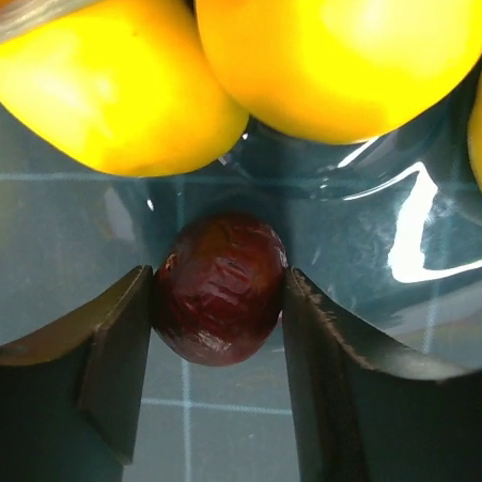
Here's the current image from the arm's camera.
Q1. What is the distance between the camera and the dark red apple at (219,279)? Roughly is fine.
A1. about 13 cm

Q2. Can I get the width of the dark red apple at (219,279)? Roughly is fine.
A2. about 4 cm

